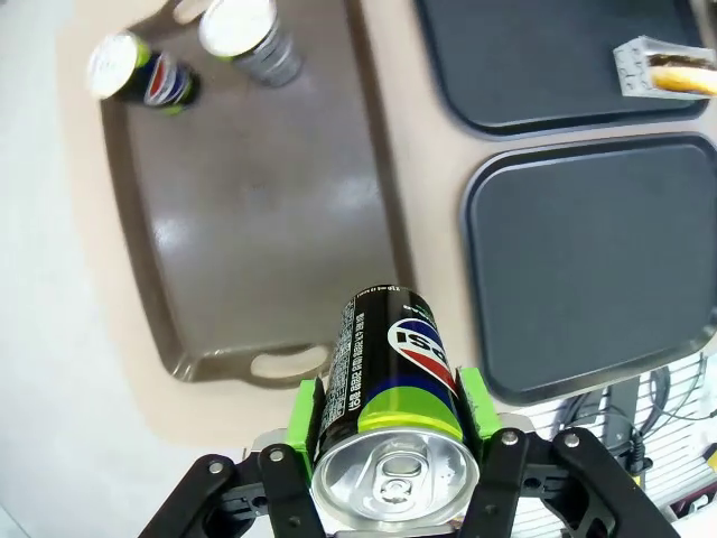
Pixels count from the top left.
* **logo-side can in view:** 1.
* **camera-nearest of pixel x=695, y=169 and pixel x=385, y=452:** pixel x=385, y=452
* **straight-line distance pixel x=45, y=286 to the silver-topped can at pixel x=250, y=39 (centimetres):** 44
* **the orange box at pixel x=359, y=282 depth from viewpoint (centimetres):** Not in the image.
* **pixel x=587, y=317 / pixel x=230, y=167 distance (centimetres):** 40
